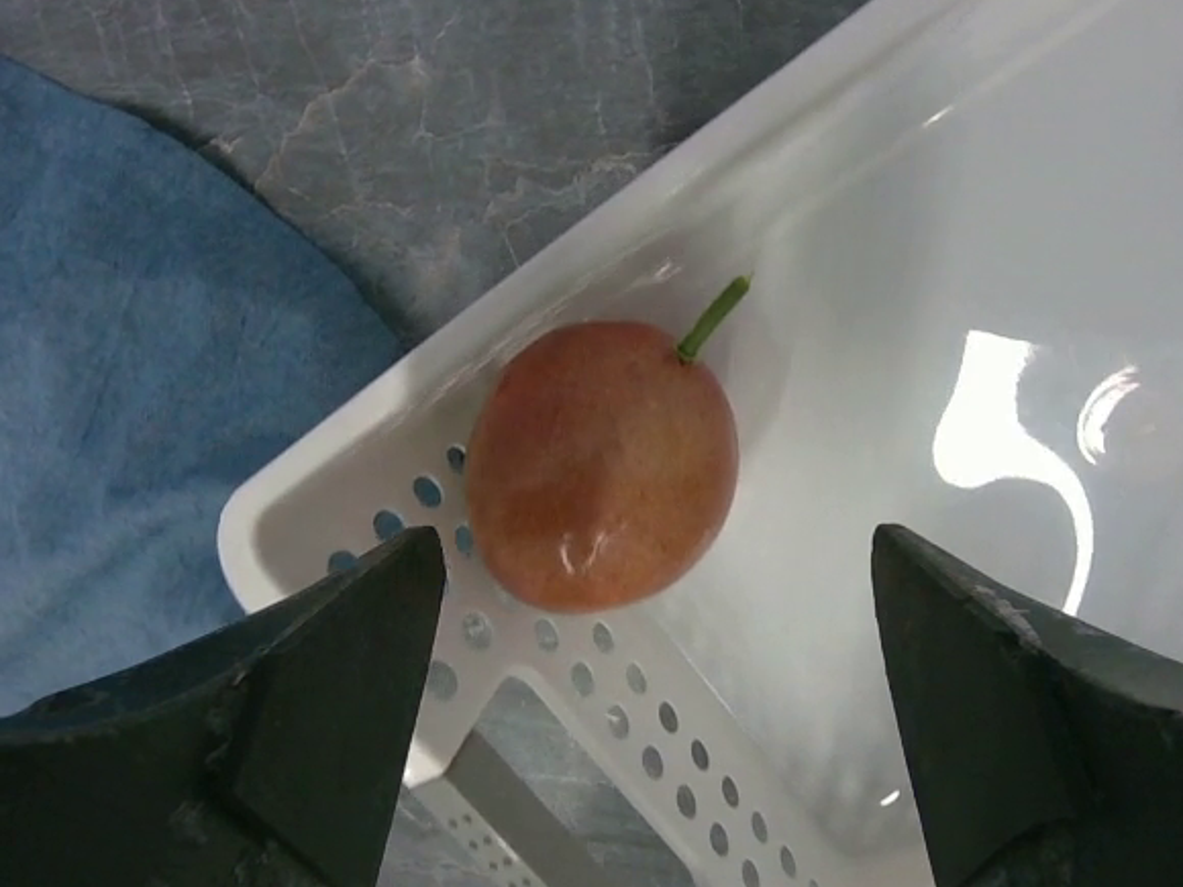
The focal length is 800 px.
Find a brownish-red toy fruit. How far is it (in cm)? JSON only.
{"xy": [604, 465], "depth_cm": 14.8}
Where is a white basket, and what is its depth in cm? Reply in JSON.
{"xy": [980, 196], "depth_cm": 16.4}
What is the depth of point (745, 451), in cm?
19.9
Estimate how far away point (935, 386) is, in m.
0.182
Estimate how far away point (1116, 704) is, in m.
0.069
